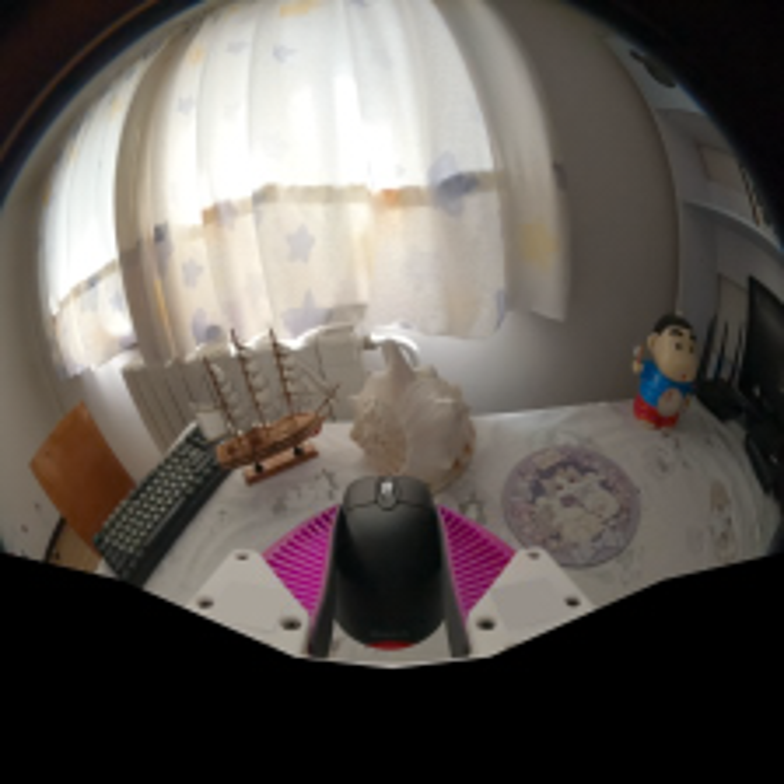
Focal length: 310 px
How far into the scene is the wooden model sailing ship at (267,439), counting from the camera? I'd estimate 425 millimetres.
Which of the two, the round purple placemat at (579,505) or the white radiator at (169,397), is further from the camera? That's the white radiator.
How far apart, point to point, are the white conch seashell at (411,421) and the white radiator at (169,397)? That's roughly 806 millimetres.
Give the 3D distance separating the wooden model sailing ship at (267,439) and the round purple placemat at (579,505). Looks like 458 millimetres.
